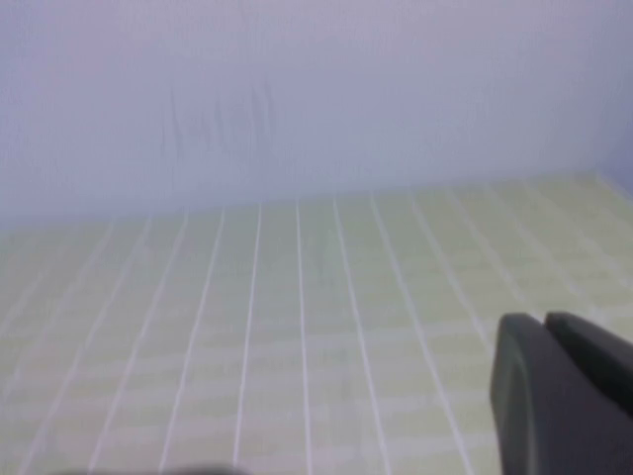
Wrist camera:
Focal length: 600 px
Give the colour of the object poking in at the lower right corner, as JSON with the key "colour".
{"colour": "dark grey"}
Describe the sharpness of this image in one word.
Blurry
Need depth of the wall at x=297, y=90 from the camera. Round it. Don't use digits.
Seventy centimetres
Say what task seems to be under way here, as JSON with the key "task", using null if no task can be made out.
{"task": null}
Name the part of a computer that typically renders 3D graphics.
The graphics card (GPU)
